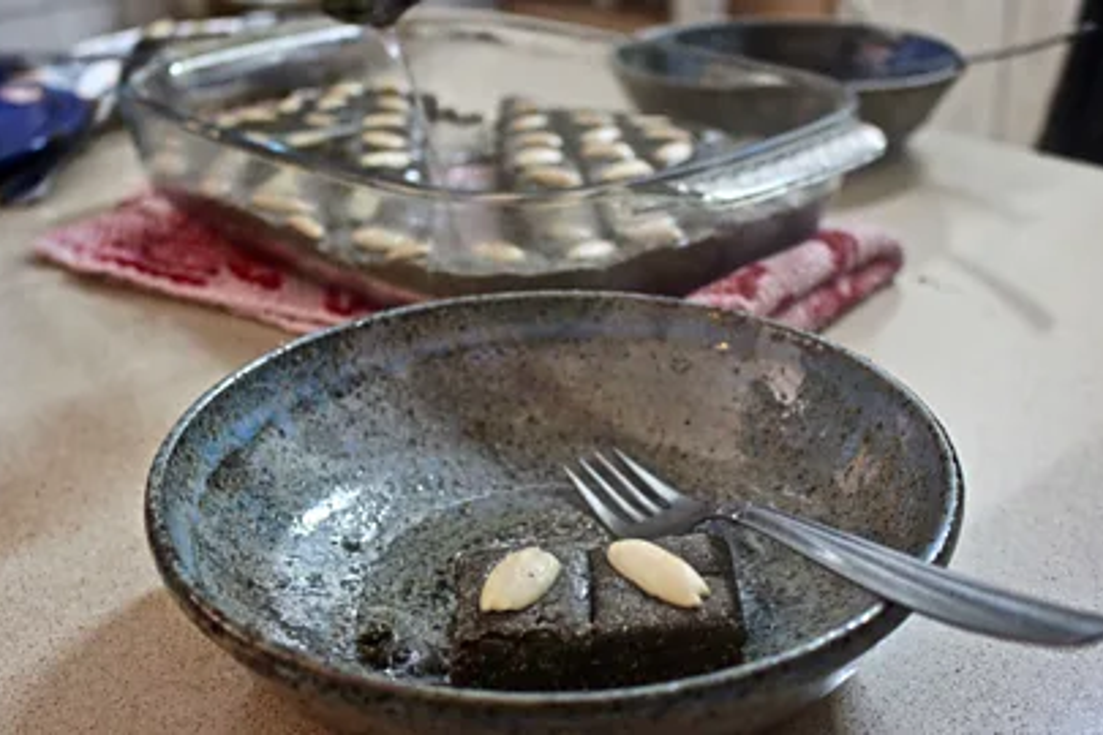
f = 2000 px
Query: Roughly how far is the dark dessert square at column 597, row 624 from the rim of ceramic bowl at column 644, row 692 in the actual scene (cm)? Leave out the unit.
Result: 5.7
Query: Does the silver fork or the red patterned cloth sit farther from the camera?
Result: red patterned cloth
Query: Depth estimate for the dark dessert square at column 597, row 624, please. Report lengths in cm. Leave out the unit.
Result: 51.0
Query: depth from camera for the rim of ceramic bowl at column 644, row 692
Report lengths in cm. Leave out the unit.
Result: 45.5
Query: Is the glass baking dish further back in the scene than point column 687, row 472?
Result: Yep.
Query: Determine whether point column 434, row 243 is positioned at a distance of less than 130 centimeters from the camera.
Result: Yep.
